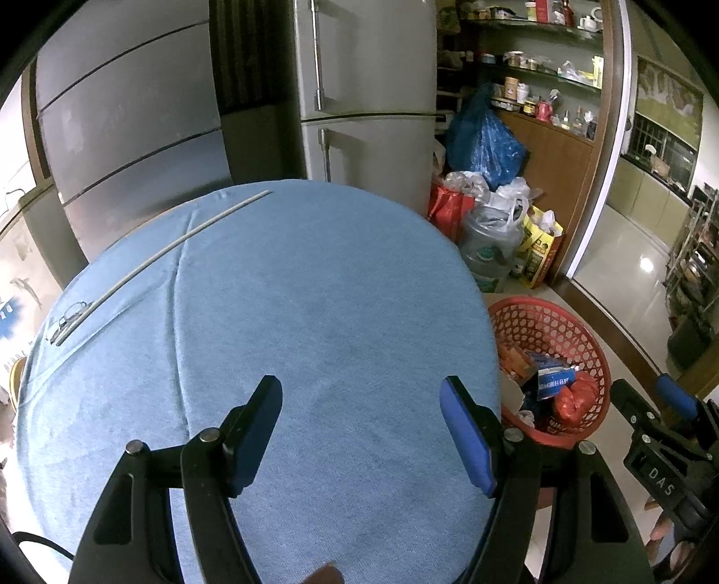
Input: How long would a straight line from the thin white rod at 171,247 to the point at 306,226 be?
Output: about 27.1 centimeters
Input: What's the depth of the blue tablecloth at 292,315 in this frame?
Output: about 30.3 centimeters
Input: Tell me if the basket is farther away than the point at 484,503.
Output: yes
